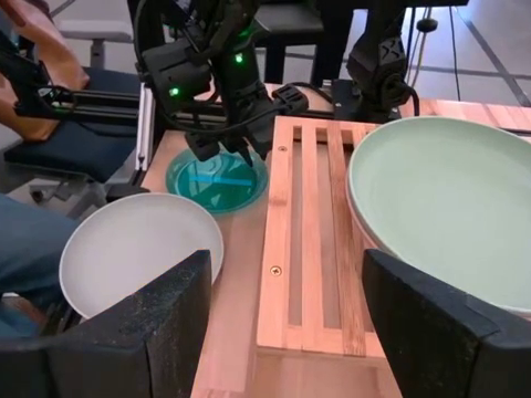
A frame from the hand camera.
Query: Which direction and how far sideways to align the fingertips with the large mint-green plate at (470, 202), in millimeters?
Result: 162 millimeters right.
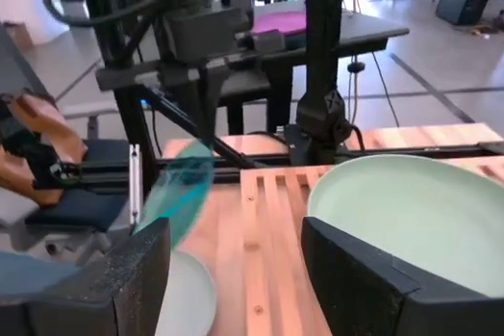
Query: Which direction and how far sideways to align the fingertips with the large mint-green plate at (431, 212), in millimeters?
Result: 207 millimeters right.
